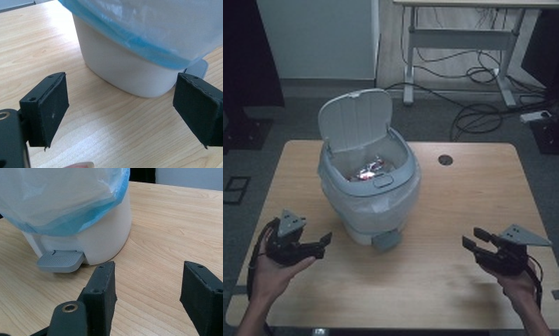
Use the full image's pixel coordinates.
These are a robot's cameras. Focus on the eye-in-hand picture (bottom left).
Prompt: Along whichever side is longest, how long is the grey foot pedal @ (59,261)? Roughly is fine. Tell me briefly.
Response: About 7 cm, I think.

